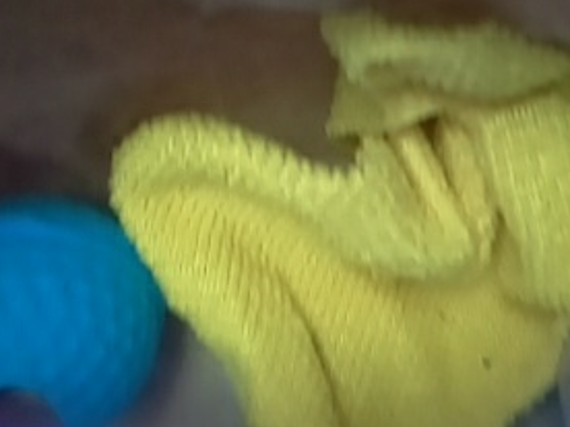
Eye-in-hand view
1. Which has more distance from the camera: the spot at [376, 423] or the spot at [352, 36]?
The spot at [376, 423].
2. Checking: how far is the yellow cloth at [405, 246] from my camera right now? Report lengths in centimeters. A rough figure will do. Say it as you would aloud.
Ten centimetres.
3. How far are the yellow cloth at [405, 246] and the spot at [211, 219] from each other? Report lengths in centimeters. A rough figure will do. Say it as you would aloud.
Three centimetres.
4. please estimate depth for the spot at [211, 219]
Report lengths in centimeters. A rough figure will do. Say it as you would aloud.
Eleven centimetres.
